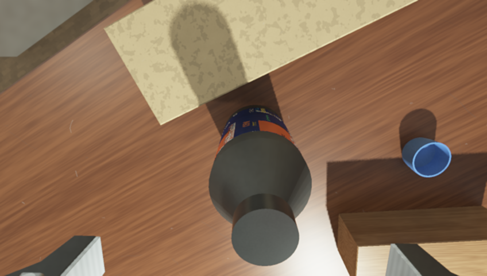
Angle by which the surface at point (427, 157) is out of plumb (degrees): 90
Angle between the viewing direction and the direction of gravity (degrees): 17
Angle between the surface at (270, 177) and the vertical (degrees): 31
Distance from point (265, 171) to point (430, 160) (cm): 21.9
